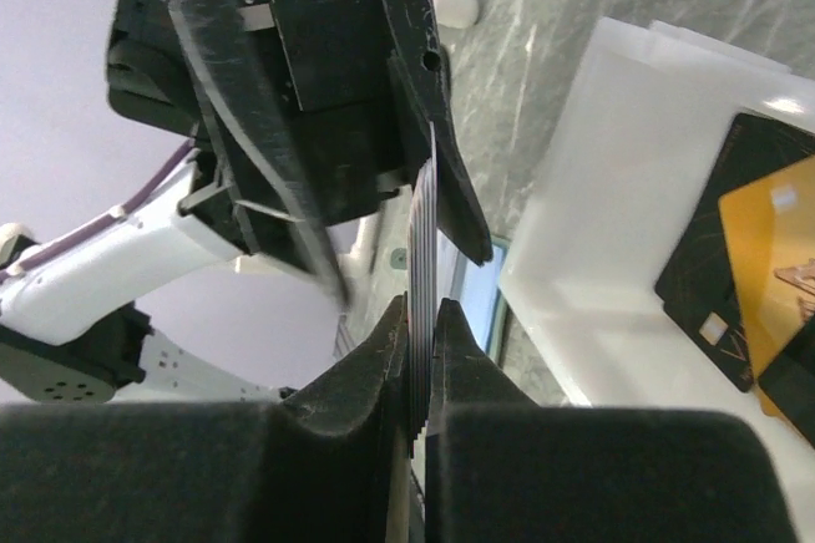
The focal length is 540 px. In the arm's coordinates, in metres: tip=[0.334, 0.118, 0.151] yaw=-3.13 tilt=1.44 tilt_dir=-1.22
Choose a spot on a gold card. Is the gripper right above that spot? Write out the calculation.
Gold card: pixel (804, 226)
Where the gripper would land: (764, 338)
Error right in the picture ≈ 0.024 m
Error up in the picture ≈ 0.035 m
Picture right, in the arm's axes = (cos(yaw), sin(yaw)) = (cos(-3.13), sin(-3.13)) = (-1.000, -0.012)
Picture up, in the arm's axes = (-sin(yaw), cos(yaw)) = (0.012, -1.000)
Move = error right * picture right + error up * picture up = 0.024 * (-1.000, -0.012) + 0.035 * (0.012, -1.000) = (-0.024, -0.035) m
New position = tip + move = (0.334, 0.118) + (-0.024, -0.035) = (0.310, 0.083) m
Length of the move = sqrt((-0.024)^2 + (-0.035)^2) = 0.042 m
Lined up (within 0.02 m)? 0.042 >= 0.02, so no
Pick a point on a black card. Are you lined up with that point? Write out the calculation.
Black card: pixel (768, 145)
Where the gripper would land: (764, 338)
Error right in the picture ≈ 0.018 m
Error up in the picture ≈ 0.070 m
Picture right, in the arm's axes = (cos(yaw), sin(yaw)) = (cos(-3.13), sin(-3.13)) = (-1.000, -0.012)
Picture up, in the arm's axes = (-sin(yaw), cos(yaw)) = (0.012, -1.000)
Move = error right * picture right + error up * picture up = 0.018 * (-1.000, -0.012) + 0.070 * (0.012, -1.000) = (-0.017, -0.070) m
New position = tip + move = (0.334, 0.118) + (-0.017, -0.070) = (0.317, 0.048) m
Length of the move = sqrt((-0.017)^2 + (-0.070)^2) = 0.072 m
Lined up (within 0.02 m)? 0.072 >= 0.02, so no
